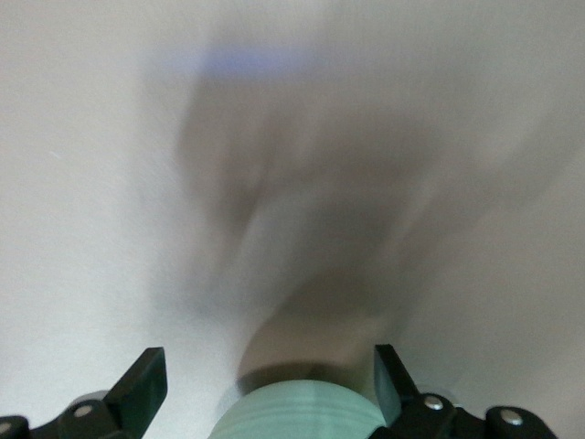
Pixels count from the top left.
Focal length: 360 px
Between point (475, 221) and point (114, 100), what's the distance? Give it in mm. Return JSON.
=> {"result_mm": 165}
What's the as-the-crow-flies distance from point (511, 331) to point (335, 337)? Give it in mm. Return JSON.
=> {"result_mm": 101}
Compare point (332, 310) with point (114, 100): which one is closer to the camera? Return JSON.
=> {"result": "point (114, 100)"}
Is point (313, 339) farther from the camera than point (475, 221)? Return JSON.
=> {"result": true}
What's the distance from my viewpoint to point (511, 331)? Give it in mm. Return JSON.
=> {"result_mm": 202}
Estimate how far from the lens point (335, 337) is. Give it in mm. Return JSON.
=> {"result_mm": 208}
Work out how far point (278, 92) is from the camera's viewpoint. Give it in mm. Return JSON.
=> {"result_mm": 136}
